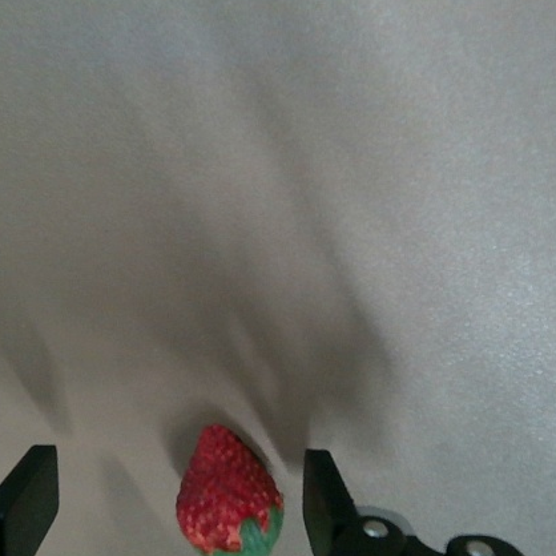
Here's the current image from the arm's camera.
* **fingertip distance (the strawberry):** 2.7 centimeters
